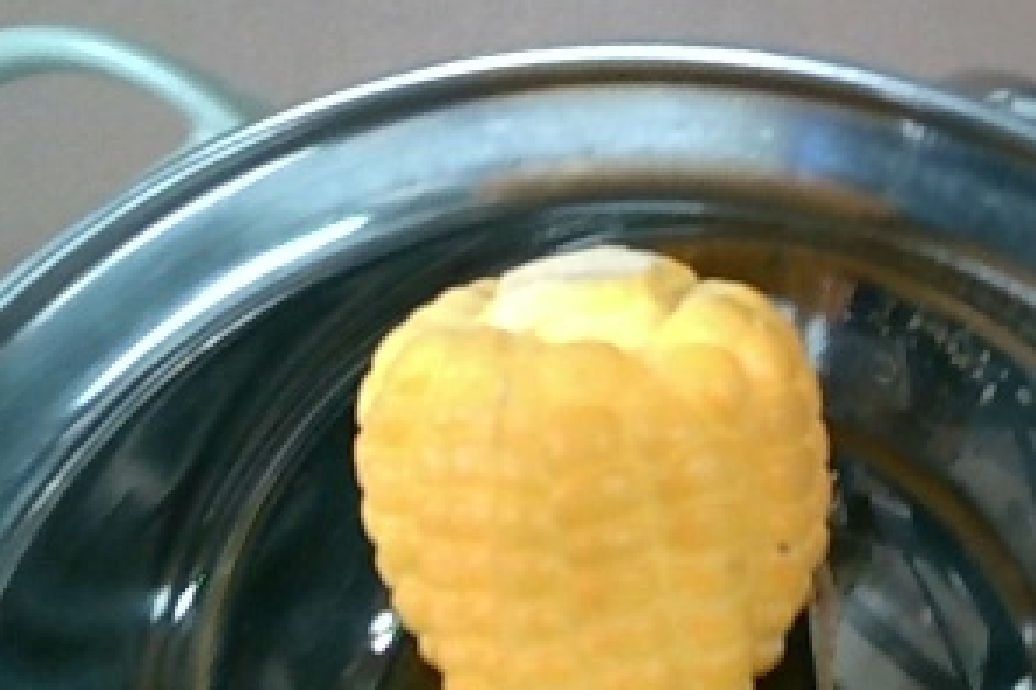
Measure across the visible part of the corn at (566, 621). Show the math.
Real span ≈ 3.7 cm
Edges: (404, 621), (789, 621)
Span in the image = 789 - 404 = 385 px
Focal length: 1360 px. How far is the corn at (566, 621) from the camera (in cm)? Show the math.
Distance from the camera = focal length * real span / span in the image = 1360 * 3.7 / 385 = 13.1 cm
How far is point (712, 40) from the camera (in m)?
0.298
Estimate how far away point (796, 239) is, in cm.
17.3
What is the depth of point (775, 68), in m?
0.159
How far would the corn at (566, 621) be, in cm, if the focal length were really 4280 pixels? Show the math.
Distance from the camera = focal length * real span / span in the image = 4280 * 3.7 / 385 = 41.1 cm
